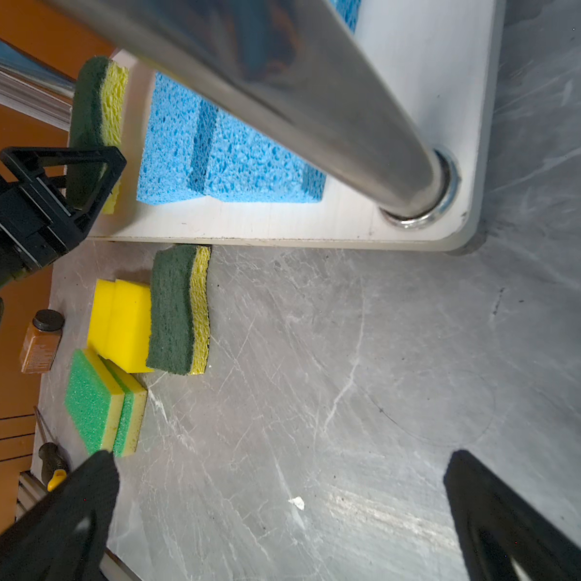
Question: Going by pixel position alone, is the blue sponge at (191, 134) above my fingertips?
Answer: Yes.

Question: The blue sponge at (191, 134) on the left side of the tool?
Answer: yes

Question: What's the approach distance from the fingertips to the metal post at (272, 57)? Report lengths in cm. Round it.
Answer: Close to 1 cm.

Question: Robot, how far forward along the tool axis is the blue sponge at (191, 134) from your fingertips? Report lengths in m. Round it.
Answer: 0.17 m more.

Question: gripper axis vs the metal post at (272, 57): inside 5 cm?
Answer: no

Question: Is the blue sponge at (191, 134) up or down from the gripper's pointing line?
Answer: It's up.

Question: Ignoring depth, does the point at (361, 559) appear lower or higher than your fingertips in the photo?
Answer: In the photo, the point at (361, 559) appears lower than the fingertips.

